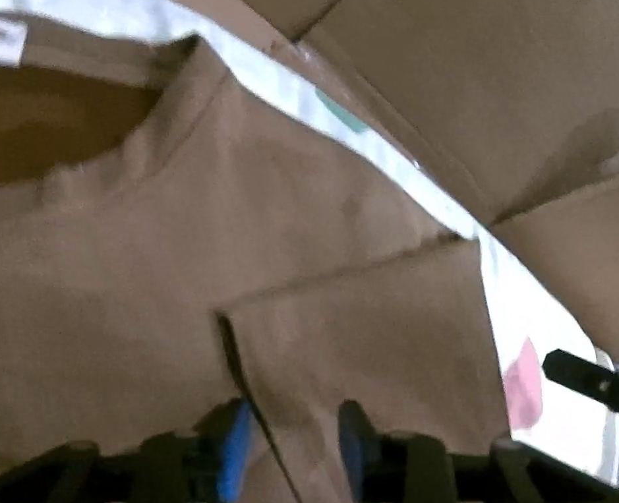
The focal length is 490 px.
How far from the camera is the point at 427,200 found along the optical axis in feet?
1.005

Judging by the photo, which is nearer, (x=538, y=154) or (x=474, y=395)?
(x=474, y=395)

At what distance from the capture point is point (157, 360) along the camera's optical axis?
0.496 feet

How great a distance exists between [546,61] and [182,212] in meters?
0.251

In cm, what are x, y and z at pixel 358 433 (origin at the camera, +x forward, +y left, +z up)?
(10.7, -1.2, -4.3)

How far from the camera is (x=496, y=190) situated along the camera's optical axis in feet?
1.162

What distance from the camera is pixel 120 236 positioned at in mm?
158

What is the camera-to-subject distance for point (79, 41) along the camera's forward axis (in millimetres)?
173

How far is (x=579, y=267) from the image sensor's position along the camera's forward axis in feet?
1.202

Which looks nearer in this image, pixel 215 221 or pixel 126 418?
pixel 126 418

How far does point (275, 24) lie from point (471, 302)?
23.3 centimetres

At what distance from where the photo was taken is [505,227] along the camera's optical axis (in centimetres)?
36.9

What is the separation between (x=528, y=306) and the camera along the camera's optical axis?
347 millimetres

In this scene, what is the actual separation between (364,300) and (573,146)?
0.209 metres

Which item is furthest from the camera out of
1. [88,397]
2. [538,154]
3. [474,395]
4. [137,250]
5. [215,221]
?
[538,154]

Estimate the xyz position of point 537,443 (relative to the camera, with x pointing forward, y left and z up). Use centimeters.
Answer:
(29.4, -16.3, -13.3)

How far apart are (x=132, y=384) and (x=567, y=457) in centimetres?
34.1

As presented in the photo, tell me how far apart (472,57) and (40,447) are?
31.7cm

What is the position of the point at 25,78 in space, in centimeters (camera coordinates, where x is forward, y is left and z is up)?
(15.3, 10.8, 6.8)

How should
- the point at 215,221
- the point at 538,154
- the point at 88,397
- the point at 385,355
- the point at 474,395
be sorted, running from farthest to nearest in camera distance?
1. the point at 538,154
2. the point at 474,395
3. the point at 385,355
4. the point at 215,221
5. the point at 88,397

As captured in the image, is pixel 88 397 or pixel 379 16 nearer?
pixel 88 397

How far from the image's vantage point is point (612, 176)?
0.964ft

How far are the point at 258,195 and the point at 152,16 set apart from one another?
0.111m
